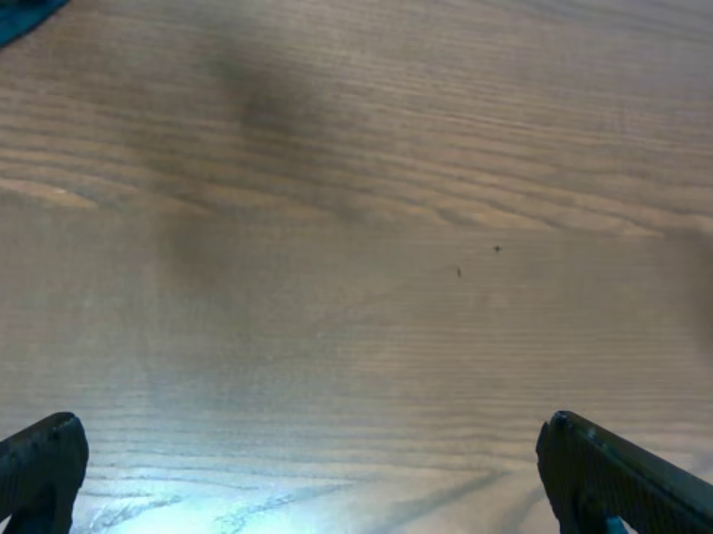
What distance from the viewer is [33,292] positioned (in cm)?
28.3

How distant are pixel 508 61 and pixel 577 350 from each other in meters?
0.245

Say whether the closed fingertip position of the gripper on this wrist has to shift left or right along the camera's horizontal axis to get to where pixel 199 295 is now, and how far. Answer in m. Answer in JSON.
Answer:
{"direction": "left", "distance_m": 0.095}

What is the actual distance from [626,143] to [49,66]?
46.3 cm

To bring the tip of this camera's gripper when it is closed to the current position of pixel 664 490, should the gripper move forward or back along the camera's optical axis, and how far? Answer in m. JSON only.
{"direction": "back", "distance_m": 0.027}

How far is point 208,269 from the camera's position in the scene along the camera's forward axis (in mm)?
318

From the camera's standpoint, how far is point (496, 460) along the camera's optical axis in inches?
13.99

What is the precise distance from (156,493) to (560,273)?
1.096 ft

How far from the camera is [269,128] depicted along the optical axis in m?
0.347

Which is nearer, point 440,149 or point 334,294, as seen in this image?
point 334,294

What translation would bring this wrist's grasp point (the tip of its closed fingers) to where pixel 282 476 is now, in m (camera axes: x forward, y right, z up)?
(0.216, -0.039, -0.103)

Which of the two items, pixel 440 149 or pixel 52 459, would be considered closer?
pixel 52 459

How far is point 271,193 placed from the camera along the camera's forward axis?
1.114 ft

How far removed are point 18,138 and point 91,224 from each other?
0.245 feet

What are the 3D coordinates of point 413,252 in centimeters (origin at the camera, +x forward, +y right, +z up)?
(36.4, 4.1, 1.1)

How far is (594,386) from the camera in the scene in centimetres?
38.9

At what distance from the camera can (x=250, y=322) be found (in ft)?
1.051

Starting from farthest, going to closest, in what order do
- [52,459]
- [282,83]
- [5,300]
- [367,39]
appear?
1. [367,39]
2. [282,83]
3. [5,300]
4. [52,459]

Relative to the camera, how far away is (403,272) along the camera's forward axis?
1.177 feet

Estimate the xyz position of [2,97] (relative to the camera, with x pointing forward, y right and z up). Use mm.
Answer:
(297, -234, 113)

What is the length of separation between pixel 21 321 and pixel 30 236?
54 mm

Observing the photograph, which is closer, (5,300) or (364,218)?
(5,300)

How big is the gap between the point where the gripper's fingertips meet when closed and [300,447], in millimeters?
239

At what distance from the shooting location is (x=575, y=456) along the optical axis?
0.289ft

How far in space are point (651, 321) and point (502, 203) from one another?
0.159m

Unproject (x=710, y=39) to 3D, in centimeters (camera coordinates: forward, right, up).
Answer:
(49.2, 33.9, 22.0)

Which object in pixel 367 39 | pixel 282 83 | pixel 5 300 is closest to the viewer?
pixel 5 300
